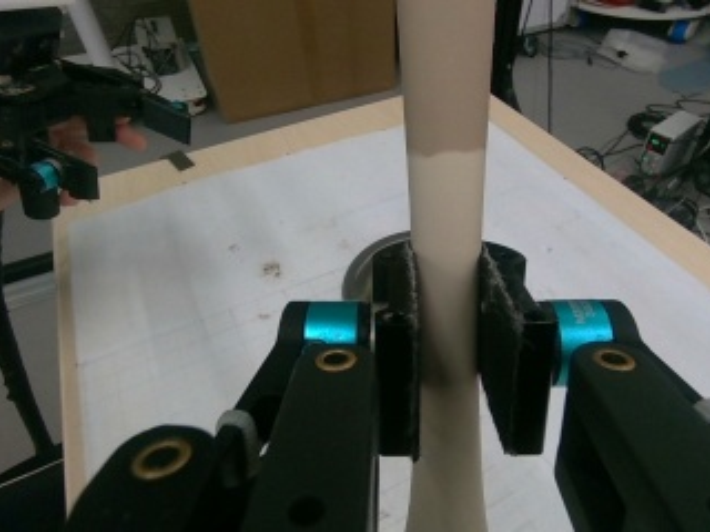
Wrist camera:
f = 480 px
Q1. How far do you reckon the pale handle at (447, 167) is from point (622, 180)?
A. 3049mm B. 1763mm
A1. B

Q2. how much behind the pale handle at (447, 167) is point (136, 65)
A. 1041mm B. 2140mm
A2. B

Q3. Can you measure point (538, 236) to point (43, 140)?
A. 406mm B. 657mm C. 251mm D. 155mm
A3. A

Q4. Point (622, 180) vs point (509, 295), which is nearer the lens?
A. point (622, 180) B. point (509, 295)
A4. B

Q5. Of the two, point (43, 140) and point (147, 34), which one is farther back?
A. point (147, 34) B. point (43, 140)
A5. A

